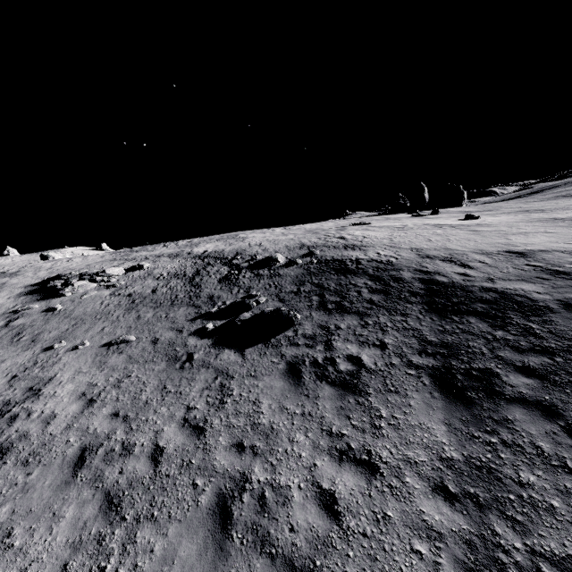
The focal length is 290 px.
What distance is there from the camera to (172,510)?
17.8 feet

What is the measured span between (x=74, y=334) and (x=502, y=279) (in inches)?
751

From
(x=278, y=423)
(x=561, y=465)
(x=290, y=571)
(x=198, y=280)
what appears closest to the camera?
(x=290, y=571)

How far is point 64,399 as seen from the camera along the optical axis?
9.12m

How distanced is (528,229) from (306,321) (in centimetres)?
1965

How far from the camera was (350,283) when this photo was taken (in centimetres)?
1437

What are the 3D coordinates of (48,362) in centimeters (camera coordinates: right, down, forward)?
(-931, 300, 1123)

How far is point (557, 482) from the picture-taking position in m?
4.69

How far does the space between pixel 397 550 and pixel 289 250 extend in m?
19.1

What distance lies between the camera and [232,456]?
20.8 feet

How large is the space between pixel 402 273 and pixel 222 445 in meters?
11.7

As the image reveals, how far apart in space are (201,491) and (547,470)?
20.6 ft

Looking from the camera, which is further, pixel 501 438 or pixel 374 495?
pixel 501 438

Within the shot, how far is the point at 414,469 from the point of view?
17.6ft

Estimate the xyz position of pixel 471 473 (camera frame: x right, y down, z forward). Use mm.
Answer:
(3328, 3360, 5133)

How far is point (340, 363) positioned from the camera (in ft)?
28.7

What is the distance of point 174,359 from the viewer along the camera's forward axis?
10.5 metres

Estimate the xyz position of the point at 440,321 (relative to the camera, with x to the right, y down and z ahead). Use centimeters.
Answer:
(538, 123, 998)

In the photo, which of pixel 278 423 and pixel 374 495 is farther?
pixel 278 423

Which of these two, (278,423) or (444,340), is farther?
(444,340)

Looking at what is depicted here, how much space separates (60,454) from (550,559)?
32.0 ft

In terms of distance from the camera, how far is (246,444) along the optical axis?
6.57 m

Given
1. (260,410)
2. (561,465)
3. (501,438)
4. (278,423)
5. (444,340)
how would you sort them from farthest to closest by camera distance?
(444,340)
(260,410)
(278,423)
(501,438)
(561,465)
